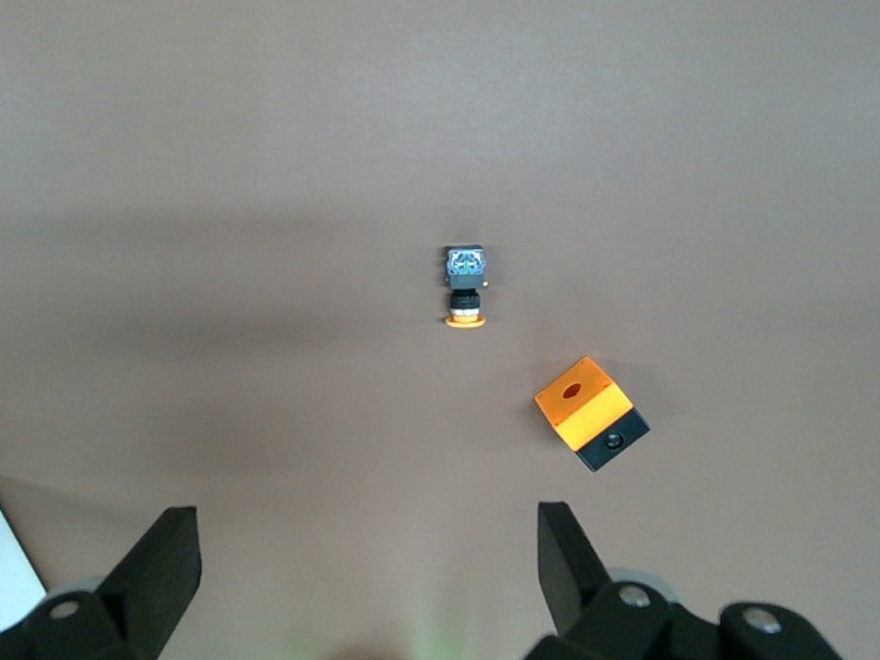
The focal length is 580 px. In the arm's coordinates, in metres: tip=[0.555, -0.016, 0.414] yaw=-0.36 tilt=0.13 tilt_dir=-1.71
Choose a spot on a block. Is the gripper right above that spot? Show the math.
Block: at (589, 412)
Going straight down, the gripper lands at: (378, 264)
Offset right in the picture ≈ 0.194 m
Offset up in the picture ≈ -0.130 m
Picture right, in the arm's axes = (cos(yaw), sin(yaw)) = (cos(-0.36), sin(-0.36)) = (0.936, -0.352)
Picture up, in the arm's axes = (-sin(yaw), cos(yaw)) = (0.352, 0.936)
Move = offset right × picture right + offset up × picture up = 0.194 × (0.936, -0.352) + (-0.130) × (0.352, 0.936) = (0.136, -0.190) m
Goal = tip + move = (0.555, -0.016) + (0.136, -0.190) = (0.691, -0.206) m
Length of the move = √(0.136² + (-0.190)²) = 0.234 m
Lined up (within 0.02 m)? 0.234 ≥ 0.02, so no
